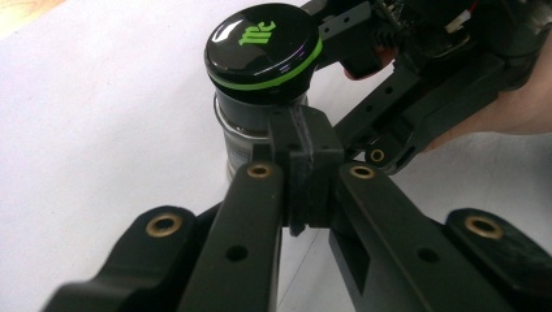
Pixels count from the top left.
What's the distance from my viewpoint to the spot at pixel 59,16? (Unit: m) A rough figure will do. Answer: roughly 0.25 meters
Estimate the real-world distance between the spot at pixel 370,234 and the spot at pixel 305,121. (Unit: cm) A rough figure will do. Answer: roughly 5 centimeters
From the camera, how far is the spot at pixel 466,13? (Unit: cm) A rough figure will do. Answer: roughly 10 centimeters
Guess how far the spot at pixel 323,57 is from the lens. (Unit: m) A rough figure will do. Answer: roughly 0.14 meters
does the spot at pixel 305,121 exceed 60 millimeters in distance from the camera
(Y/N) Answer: Y
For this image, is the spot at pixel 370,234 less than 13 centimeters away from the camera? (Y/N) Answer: Y
